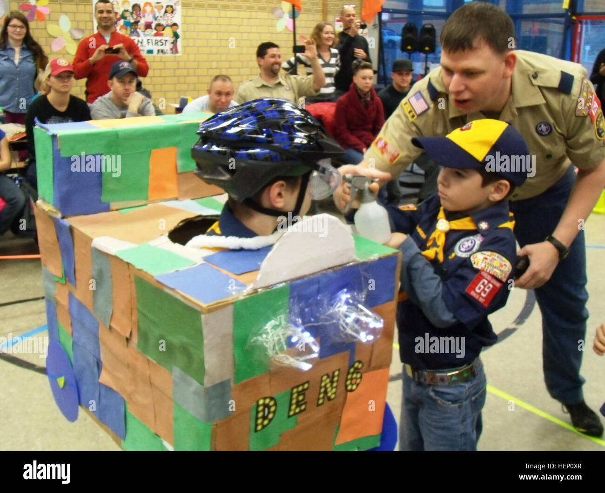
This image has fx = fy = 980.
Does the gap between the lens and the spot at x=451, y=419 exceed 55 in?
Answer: yes
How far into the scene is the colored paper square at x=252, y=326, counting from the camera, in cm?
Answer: 180
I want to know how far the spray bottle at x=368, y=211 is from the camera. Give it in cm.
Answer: 209
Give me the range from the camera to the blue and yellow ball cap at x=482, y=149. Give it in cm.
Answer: 212
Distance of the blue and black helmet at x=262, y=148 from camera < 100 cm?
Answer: no
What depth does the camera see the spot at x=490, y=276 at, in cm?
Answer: 210
